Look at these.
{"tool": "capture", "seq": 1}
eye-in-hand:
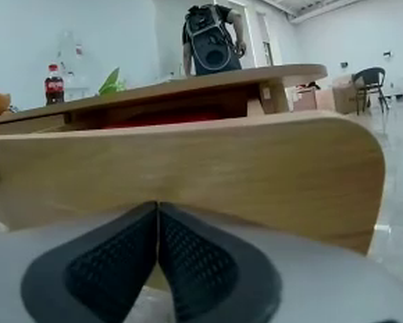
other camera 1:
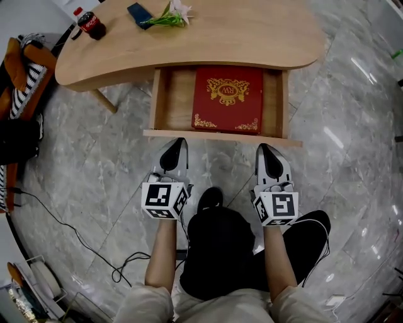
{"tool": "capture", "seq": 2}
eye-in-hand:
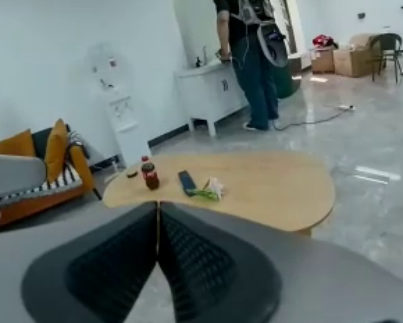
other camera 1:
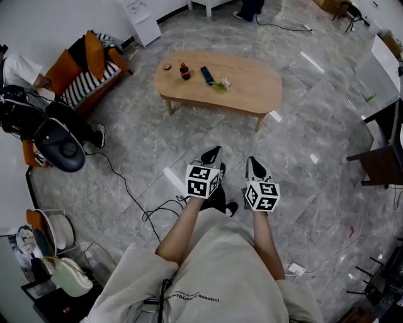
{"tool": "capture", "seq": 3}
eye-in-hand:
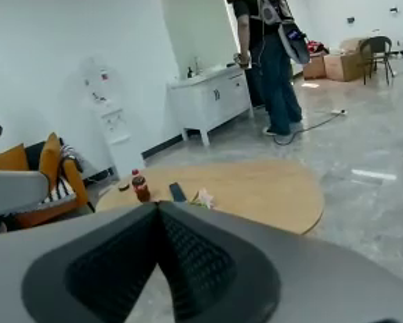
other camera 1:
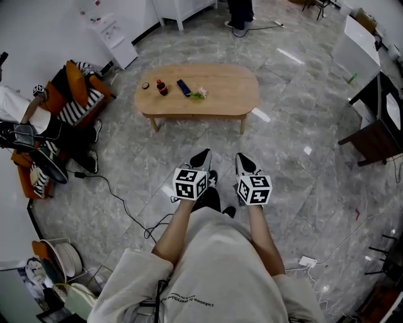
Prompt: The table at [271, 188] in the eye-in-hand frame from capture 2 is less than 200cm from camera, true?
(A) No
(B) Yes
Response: B

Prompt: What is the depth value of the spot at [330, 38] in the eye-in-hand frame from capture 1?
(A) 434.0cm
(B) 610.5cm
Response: A

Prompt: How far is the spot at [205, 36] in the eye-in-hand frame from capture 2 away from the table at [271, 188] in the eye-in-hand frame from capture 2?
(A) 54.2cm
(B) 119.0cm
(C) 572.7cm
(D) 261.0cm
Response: D

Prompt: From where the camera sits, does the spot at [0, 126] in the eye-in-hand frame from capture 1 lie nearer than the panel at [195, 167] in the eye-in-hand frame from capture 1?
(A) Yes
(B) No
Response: B

